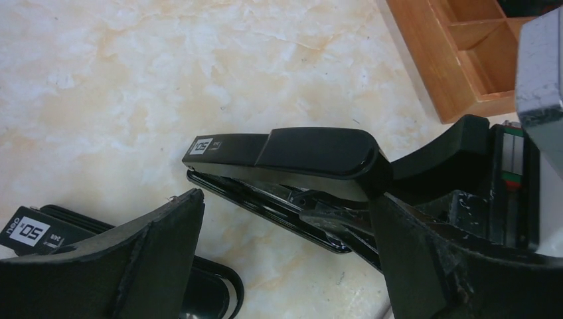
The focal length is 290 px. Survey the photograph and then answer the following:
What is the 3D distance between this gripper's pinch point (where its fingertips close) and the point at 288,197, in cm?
6.0

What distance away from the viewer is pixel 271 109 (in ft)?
0.88

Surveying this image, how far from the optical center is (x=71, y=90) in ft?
0.78

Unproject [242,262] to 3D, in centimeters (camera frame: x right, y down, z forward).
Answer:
(-3.3, 7.9, 22.0)

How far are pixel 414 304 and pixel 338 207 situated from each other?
3.57 inches

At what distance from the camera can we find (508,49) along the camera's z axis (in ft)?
1.00

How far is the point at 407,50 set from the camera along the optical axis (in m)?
0.33

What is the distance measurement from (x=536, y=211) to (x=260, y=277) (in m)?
0.18

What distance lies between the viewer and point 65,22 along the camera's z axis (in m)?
0.26

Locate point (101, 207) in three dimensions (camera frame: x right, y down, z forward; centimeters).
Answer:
(-13.9, 3.6, 21.4)

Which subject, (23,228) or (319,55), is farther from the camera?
(319,55)

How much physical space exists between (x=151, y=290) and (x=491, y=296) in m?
0.09

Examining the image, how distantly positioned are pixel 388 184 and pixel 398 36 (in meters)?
0.27

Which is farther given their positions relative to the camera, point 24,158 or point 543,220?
point 24,158

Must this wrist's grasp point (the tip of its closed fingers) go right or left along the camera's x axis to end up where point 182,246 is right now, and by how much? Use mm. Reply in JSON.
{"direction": "left", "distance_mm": 42}

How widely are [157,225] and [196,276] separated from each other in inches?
2.97

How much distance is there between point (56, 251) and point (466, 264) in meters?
0.10

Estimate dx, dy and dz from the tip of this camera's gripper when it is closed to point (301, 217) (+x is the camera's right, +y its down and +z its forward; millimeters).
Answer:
(11, 23, 59)

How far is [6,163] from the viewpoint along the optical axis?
0.21m

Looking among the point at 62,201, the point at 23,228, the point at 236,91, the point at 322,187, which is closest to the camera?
the point at 322,187

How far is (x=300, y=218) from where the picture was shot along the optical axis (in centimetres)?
22.7

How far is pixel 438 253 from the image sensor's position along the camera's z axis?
8.3cm

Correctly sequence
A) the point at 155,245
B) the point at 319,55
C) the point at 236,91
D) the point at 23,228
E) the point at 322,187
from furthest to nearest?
the point at 319,55, the point at 236,91, the point at 23,228, the point at 322,187, the point at 155,245

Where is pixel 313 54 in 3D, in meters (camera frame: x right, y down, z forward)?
(0.028, -0.110, 0.300)

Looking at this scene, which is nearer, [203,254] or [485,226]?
[485,226]

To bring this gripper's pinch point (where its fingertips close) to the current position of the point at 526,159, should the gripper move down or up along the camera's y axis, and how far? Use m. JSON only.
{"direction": "up", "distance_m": 0.019}

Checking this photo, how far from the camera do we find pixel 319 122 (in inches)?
10.79
